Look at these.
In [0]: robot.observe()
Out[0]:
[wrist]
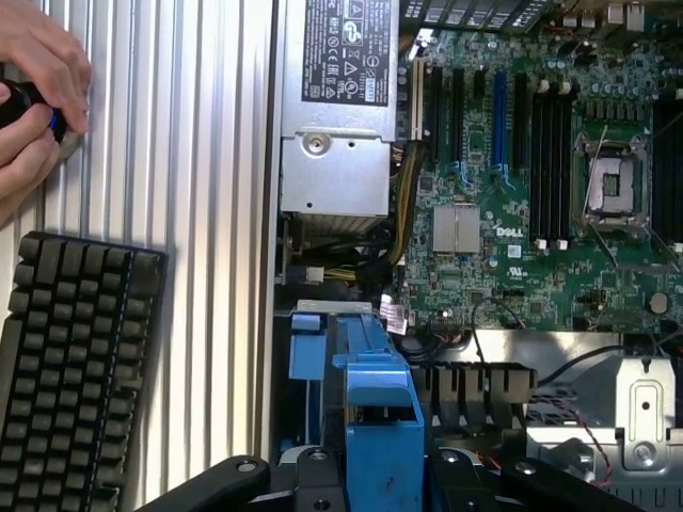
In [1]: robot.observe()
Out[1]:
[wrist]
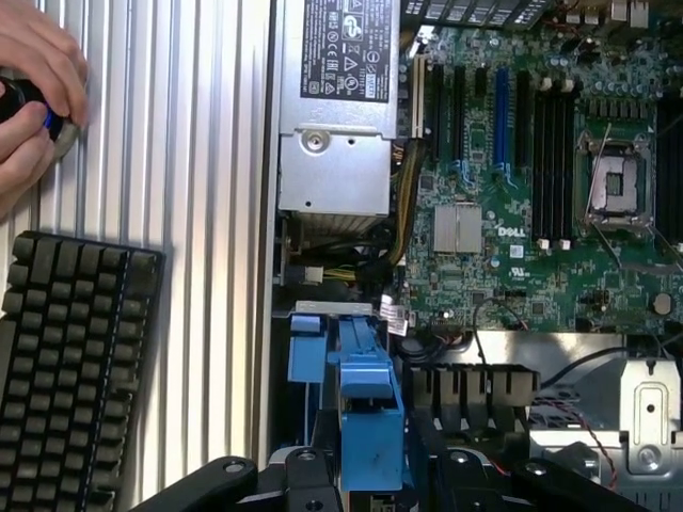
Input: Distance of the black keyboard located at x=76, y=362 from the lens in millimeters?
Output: ~348 millimeters
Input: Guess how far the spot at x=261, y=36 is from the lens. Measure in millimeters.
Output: ~402 millimeters
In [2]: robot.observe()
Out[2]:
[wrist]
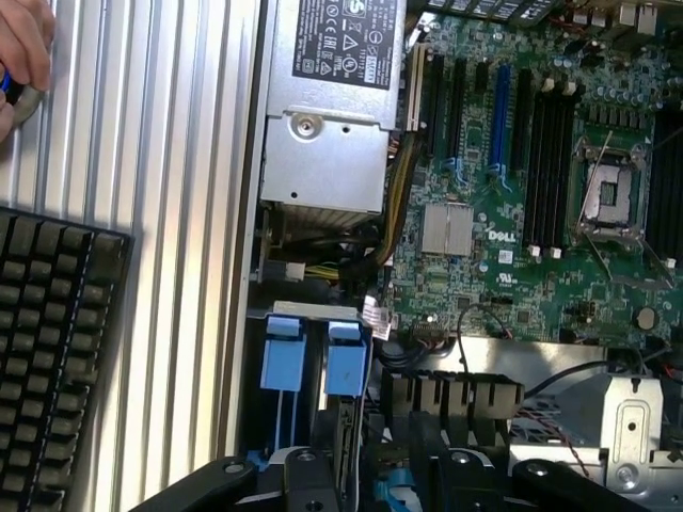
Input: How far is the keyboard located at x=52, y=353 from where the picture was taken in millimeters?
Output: ~320 millimeters
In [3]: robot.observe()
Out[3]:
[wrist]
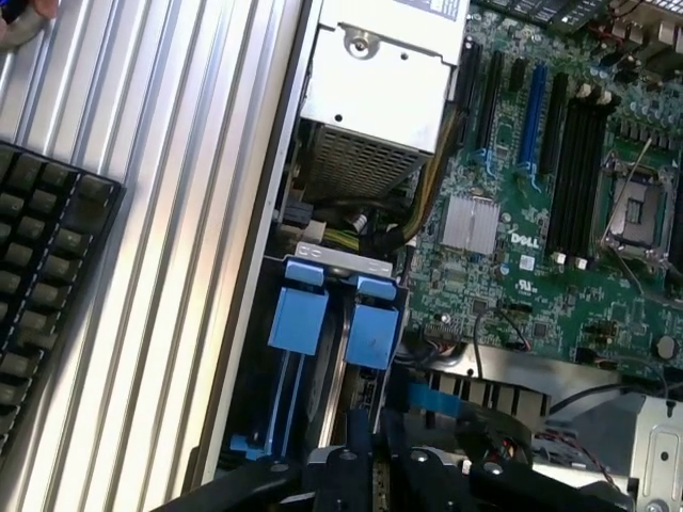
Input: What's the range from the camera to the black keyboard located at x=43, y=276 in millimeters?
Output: ~275 millimeters
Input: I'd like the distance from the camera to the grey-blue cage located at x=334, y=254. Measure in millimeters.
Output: ~184 millimeters
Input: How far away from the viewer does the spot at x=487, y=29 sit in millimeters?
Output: ~354 millimeters
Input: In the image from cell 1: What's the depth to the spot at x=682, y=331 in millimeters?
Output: ~389 millimeters
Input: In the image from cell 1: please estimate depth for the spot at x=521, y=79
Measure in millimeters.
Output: ~387 millimeters
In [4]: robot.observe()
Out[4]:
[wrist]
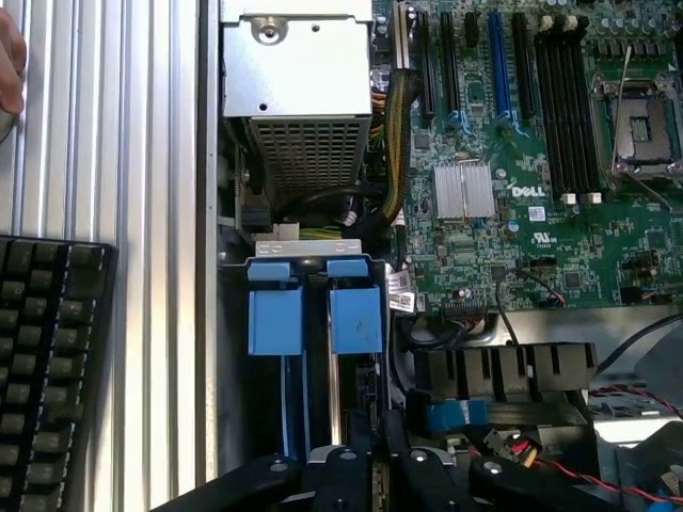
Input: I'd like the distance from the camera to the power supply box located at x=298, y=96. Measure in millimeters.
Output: ~174 millimeters
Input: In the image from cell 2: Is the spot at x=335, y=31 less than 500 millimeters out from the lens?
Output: yes
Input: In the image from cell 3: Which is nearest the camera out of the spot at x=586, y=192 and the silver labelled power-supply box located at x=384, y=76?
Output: the silver labelled power-supply box located at x=384, y=76
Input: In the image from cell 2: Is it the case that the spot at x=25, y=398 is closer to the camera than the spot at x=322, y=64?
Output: no
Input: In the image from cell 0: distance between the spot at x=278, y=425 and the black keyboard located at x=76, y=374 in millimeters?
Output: ~199 millimeters
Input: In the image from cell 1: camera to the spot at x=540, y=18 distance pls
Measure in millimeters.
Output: ~382 millimeters
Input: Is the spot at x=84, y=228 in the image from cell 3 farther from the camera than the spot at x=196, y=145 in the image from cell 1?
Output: no
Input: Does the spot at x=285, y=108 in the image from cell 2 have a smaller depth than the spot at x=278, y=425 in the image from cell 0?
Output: yes
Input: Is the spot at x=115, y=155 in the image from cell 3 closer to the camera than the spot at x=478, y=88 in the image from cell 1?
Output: yes
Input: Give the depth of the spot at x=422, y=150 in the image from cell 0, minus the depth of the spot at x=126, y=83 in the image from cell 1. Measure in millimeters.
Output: -81 millimeters
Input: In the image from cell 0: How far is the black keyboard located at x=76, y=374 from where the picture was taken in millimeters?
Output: ~352 millimeters
